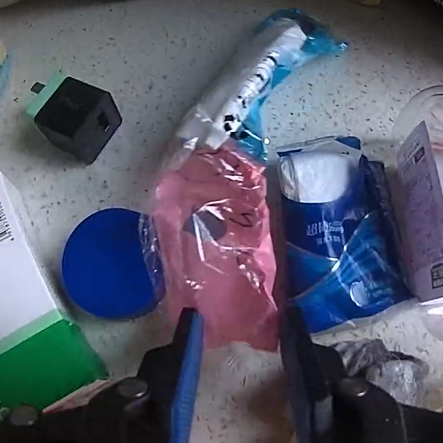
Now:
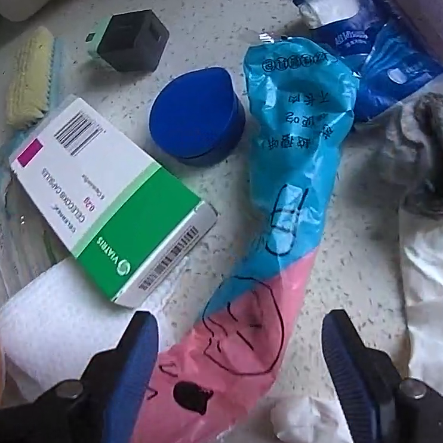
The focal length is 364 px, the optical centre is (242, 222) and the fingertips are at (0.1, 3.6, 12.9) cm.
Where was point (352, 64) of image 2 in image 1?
[315, 268]
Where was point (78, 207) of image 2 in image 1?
out of view
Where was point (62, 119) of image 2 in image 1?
out of view
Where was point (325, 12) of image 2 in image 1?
[307, 183]
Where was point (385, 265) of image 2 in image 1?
out of view
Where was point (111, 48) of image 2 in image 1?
[49, 124]
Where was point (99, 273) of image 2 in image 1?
out of view
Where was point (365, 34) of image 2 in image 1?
[341, 227]
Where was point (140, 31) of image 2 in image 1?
[85, 120]
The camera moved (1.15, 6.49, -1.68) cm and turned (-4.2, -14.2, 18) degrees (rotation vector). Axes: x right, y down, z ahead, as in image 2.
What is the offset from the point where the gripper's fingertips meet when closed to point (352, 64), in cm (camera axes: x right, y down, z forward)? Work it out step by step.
In image 1: (315, 268)
Lens distortion: too large to triangulate
Estimated depth ≈ 14.3 cm
Right of the camera ≈ 4.8 cm
Down from the camera ≈ -6.9 cm
Offset = (right, down, depth) - fingertips = (4.8, -6.9, 14.3) - (0.1, 3.6, 12.9) = (4.7, -10.5, 1.4) cm
Would closing now pinch that exact spot? no
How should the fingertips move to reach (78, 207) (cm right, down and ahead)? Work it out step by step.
In image 1: out of view, so can't triangulate
Estimated depth ≈ 15.2 cm
Right of the camera ≈ -7.4 cm
Down from the camera ≈ -0.7 cm
Offset = (right, down, depth) - fingertips = (-7.4, -0.7, 15.2) - (0.1, 3.6, 12.9) = (-7.5, -4.3, 2.3) cm
Would closing now pinch that exact spot? no
